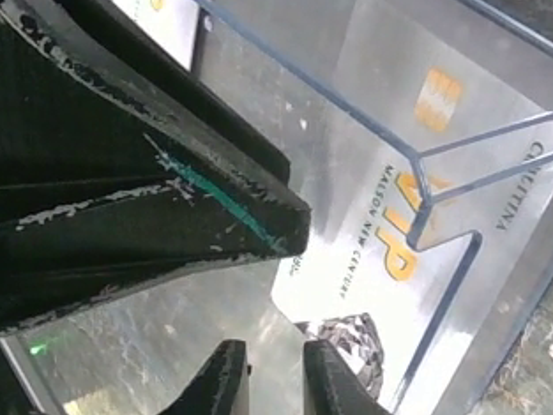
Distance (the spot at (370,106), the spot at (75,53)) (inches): 2.5
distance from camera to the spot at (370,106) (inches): 6.5
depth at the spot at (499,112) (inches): 5.3
